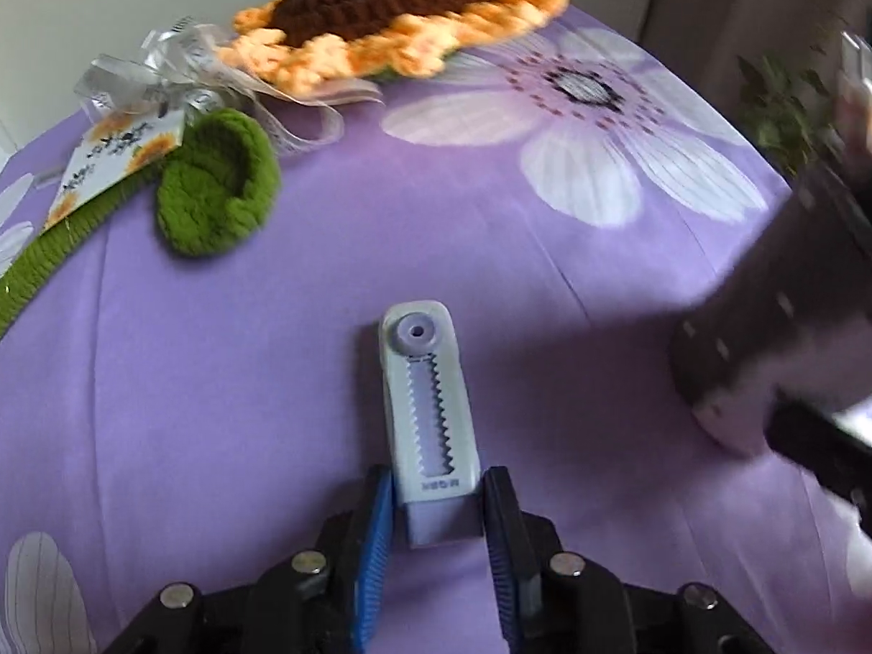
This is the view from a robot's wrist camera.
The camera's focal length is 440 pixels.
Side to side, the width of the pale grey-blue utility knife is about 2.4 cm.
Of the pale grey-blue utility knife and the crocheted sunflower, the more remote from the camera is the crocheted sunflower.
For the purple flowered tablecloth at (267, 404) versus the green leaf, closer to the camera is the purple flowered tablecloth.
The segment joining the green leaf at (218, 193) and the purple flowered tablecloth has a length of 10.0 cm.
